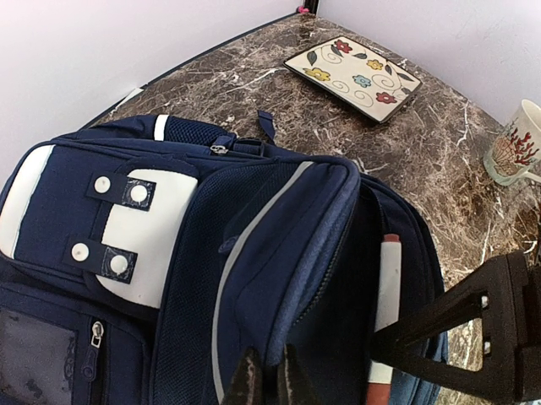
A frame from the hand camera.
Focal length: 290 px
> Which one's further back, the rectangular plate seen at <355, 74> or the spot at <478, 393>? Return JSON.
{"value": "rectangular plate seen at <355, 74>"}
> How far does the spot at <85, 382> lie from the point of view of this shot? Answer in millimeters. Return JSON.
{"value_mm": 163}
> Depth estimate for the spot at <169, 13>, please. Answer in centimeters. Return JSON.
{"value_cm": 41.2}
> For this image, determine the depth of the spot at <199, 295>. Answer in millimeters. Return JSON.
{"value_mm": 194}
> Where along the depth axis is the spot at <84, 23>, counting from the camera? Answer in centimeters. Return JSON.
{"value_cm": 30.6}
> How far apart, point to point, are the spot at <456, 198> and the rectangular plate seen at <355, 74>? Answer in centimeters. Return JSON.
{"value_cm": 28.7}
